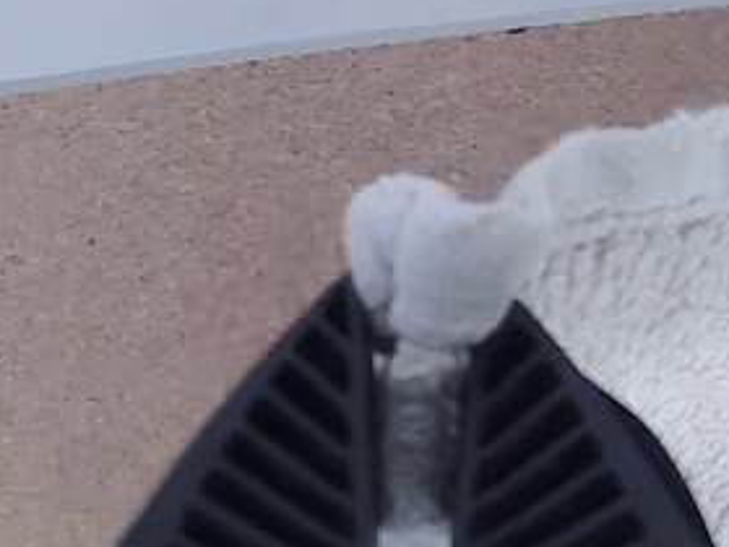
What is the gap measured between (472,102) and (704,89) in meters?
0.05

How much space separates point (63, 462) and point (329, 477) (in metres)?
0.18

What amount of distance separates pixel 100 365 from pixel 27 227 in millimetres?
30

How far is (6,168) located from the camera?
0.875ft

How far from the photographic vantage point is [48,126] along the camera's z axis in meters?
0.27

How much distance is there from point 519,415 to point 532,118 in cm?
18.0

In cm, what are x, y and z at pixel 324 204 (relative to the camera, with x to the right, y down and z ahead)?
(-0.7, -1.3, 26.8)

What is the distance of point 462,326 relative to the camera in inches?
4.14

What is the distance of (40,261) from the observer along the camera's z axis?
0.26m

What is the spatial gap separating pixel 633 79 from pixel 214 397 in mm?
100

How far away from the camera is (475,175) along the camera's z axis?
0.884ft

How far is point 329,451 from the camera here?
0.307ft

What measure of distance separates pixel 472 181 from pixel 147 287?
6.4cm

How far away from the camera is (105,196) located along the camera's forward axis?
0.874 ft

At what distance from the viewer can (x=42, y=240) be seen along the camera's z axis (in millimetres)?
265

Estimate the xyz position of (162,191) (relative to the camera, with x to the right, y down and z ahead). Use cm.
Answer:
(-3.8, -1.5, 26.7)

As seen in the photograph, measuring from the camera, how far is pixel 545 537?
3.41 inches

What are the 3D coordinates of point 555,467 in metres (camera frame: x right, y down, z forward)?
(0.012, 0.012, 0.091)
